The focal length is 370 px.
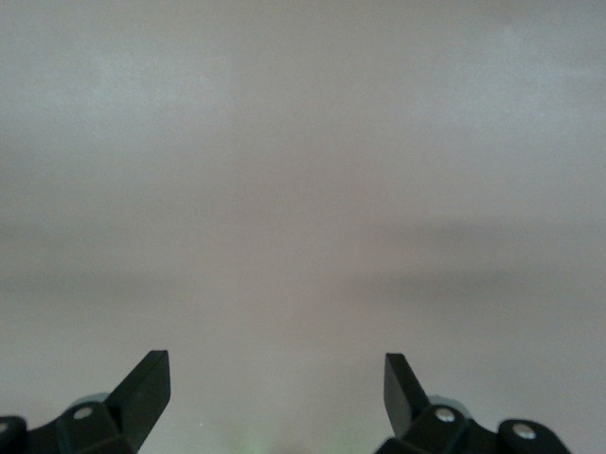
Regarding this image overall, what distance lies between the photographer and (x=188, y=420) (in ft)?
1.98

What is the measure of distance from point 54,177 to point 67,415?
51.2cm

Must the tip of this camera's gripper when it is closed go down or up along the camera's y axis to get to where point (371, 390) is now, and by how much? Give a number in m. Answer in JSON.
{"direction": "down", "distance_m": 0.203}

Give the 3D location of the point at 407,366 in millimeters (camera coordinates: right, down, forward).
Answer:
(38, 51, 134)

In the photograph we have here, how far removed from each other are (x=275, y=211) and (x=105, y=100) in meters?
0.27

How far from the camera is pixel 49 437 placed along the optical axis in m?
0.10

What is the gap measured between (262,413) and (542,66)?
661 millimetres

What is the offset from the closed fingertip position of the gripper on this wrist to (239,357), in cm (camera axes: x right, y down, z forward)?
(-9.4, 14.3, 41.3)

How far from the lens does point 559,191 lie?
1.721 feet

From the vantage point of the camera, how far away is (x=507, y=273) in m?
0.55

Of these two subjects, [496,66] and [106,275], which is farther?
[106,275]

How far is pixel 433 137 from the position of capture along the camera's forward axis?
0.51 metres

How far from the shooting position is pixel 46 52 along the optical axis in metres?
0.47

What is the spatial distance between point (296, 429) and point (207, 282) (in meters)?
0.29

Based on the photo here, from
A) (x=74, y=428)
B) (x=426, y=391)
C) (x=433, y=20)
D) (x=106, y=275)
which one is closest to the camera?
(x=74, y=428)

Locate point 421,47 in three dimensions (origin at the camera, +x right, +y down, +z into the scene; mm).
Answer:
(153, -238, 479)

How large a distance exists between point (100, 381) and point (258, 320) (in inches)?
10.97

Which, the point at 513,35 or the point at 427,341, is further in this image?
the point at 427,341

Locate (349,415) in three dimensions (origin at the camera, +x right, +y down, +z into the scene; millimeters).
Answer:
(74, 311, 603)

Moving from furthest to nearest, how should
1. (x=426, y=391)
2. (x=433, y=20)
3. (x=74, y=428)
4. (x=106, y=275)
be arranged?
1. (x=426, y=391)
2. (x=106, y=275)
3. (x=433, y=20)
4. (x=74, y=428)

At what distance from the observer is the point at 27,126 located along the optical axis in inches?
19.44

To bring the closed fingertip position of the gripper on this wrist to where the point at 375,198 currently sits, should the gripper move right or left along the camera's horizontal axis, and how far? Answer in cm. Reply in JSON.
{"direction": "right", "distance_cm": 11.1}

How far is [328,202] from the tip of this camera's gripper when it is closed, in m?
0.38

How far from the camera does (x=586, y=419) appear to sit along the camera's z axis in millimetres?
610

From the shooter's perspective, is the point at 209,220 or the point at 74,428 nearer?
the point at 74,428

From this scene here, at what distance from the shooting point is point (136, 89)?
48.6 cm

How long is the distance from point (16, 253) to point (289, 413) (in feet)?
1.59
